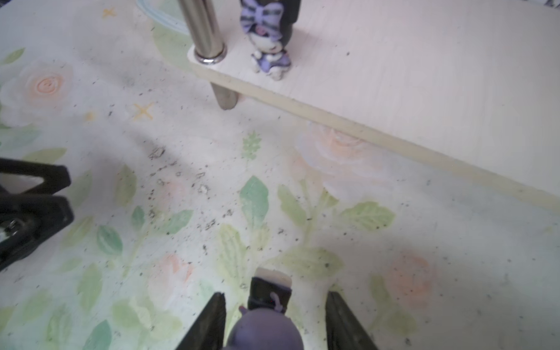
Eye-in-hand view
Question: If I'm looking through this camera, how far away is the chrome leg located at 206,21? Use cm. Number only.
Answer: 16.6

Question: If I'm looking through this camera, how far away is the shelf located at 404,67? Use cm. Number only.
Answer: 19.2

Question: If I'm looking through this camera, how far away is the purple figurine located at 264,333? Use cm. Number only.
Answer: 7.4

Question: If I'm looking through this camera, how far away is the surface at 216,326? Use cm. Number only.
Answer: 7.1

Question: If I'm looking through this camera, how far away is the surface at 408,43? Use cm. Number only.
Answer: 20.2

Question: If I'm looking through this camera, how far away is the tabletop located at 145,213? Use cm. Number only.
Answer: 21.1

